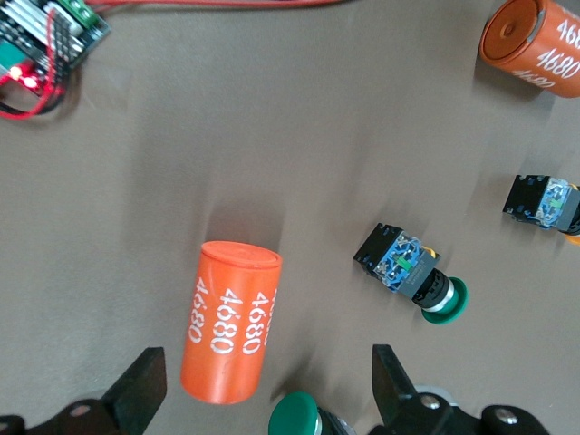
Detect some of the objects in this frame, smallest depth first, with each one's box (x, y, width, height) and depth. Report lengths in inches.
- red cable: [0, 8, 56, 113]; 6.4 in
- orange cylinder: [181, 241, 101, 163]; 7.1 in
- orange cylinder: [479, 0, 101, 98]; 8.6 in
- green push button switch: [268, 392, 54, 43]; 8.9 in
- green push button switch: [422, 277, 47, 47]; 9.8 in

